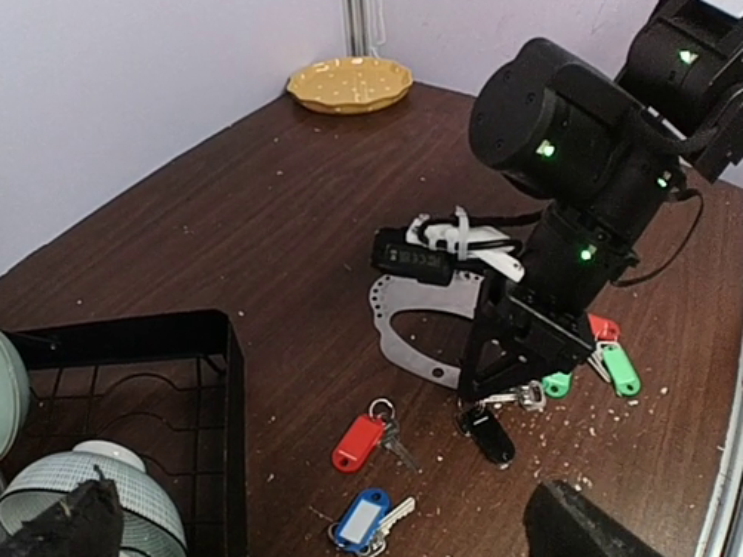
> Splitting the picture with one vertical line so the green-tagged key @ (619, 366) and the red-tagged key @ (366, 430) land on different sides, which side gets the green-tagged key @ (619, 366): left or right?
a: right b: left
a: right
> Suppose the image is rotated so its right edge becomes the top edge. Would the red-tagged key @ (366, 430) be below or above the green-tagged key @ (619, 366)?
a: above b: below
b: below
> If the items were listed from top to bottom as they appear in the image, would the blue-tagged key @ (352, 532) come before the red-tagged key @ (366, 430)?
a: no b: yes
a: no
